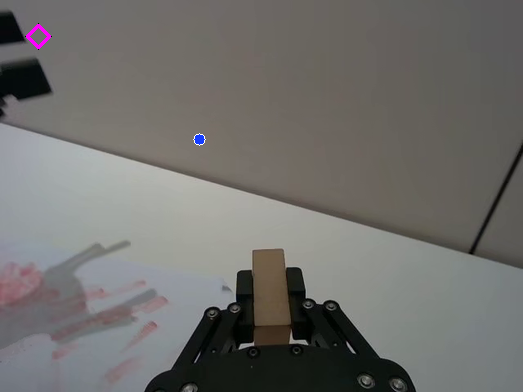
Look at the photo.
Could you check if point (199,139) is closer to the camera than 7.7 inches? No
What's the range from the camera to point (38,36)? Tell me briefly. Roughly 19.6 inches from the viewpoint.
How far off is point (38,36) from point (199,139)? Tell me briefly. 12.1 inches or so.
